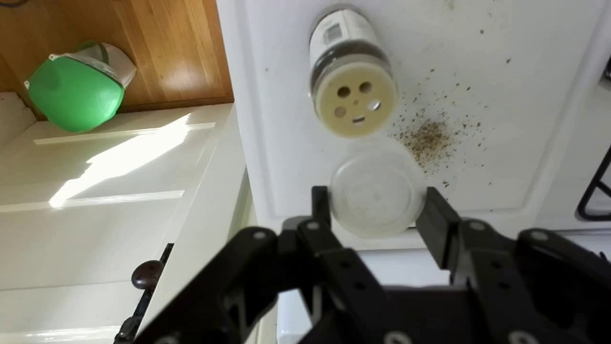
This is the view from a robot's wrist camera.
* **direct distance the bottle located at (353, 62)–pixel (473, 260) (cm):** 10.2
* **the white stovetop cover located at (284, 157) → the translucent round cap located at (377, 203) length (cm):** 17.2
* **Distance (pixel (382, 80), pixel (119, 100)) (cm):** 120.7
* **shallower of the white stovetop cover located at (284, 157) and the translucent round cap located at (377, 203):** translucent round cap
* **distance from pixel (19, 232) to pixel (270, 64) (cm):** 94.5
* **pixel (19, 232) or the bottle located at (353, 62) in front:** bottle located at (353, 62)
* **pixel (270, 64) depth (from camera) (cm):** 26.6
* **distance camera to pixel (382, 80) (cm):** 16.2
